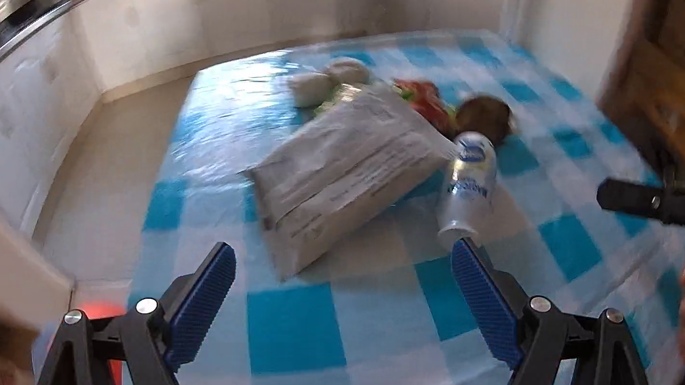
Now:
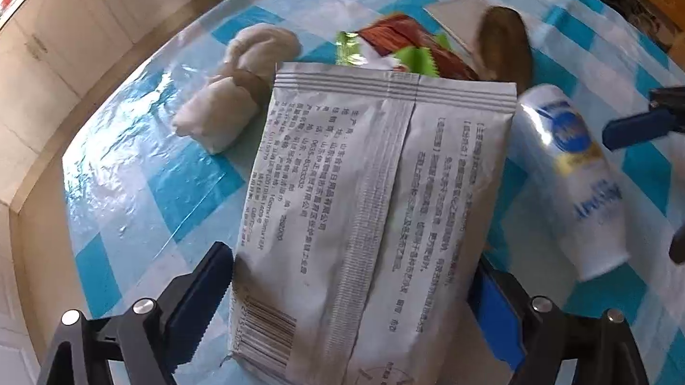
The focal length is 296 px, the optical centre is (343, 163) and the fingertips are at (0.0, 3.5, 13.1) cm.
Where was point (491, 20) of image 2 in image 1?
[478, 102]
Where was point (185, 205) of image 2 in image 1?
[266, 119]
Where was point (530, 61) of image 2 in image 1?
[499, 137]
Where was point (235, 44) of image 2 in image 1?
[335, 61]
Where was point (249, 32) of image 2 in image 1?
[348, 60]
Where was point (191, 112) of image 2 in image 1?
[296, 80]
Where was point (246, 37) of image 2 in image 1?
[342, 61]
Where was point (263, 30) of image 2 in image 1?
[354, 61]
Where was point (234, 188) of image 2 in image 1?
[297, 123]
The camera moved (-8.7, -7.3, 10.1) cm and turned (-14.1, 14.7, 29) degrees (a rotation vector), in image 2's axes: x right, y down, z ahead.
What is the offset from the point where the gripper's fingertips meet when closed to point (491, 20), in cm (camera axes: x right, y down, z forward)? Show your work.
Match in image 1: (478, 102)
Lens distortion: too large to triangulate
Estimated depth: about 15.3 cm
Right of the camera: about 9.3 cm
Down from the camera: about -9.0 cm
Offset = (right, down, depth) - fingertips = (9.3, -9.0, 15.3) - (0.0, 3.5, 13.1) = (9.3, -12.5, 2.2) cm
Between the fingers? no
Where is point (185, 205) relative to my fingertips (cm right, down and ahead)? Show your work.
Match in image 1: (266, 119)
Lens distortion: significant, but it mostly cancels in the depth
Without the rotation = (266, 119) rotated by (14.1, -14.7, -29) degrees = (138, 106)
Disparity in y = 106 - 205 = -99 px
Pixels from centre = 106 - 163 = -57 px
Depth = (focal length * move down - pixels from centre * move ahead) / disparity = (296 * (-7.3) - (-57) * 10.1) / (-99) = (-2160.8 - (-575.7)) / (-99) = -1585.1 / (-99) = 16.0 cm
Right of the camera: about -9.6 cm
Down from the camera: about 2.5 cm
Offset = (right, down, depth) - fingertips = (-9.6, 2.5, 16.0) - (0.0, 3.5, 13.1) = (-9.6, -1.0, 2.9) cm
Between the fingers? no
